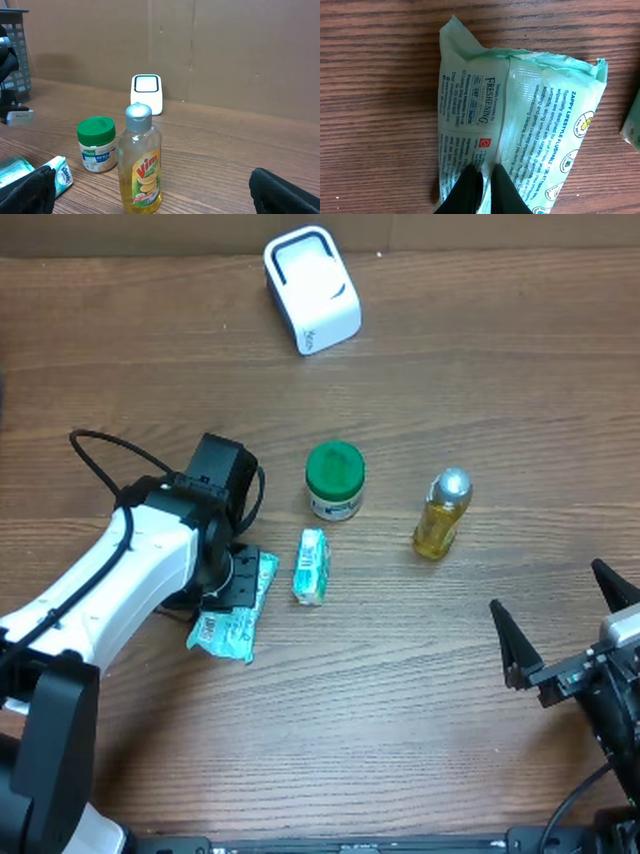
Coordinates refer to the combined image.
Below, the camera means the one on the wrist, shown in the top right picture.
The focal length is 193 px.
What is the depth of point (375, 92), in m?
0.11
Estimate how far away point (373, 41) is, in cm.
9.7
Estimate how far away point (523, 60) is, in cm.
7.3
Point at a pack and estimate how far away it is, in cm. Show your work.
Position in the image: (526, 113)
Opposite edges: (438, 107), (579, 147)
Span in pixels = sqrt((579 - 438)^2 + (147 - 107)^2) = 147 px
Actual span: about 6.5 cm
Depth = focal length * actual span / span in pixels = 193 * 6.5 / 147 = 8.5 cm
